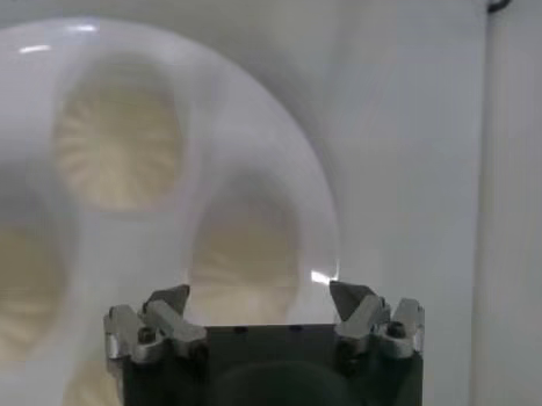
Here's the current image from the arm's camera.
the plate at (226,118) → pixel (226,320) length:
15.0cm
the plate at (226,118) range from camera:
27.5cm
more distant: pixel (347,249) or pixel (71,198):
Pixel (347,249)
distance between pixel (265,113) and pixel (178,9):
9.7cm
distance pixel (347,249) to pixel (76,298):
21.3cm
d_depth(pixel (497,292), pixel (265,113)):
10.0cm
